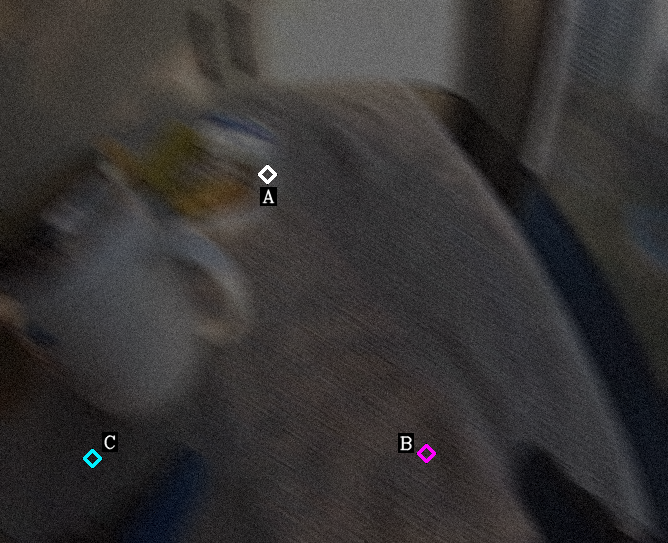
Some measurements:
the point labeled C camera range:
15.7cm
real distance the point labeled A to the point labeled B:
21.6cm
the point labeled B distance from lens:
15.2cm
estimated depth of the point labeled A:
27.3cm
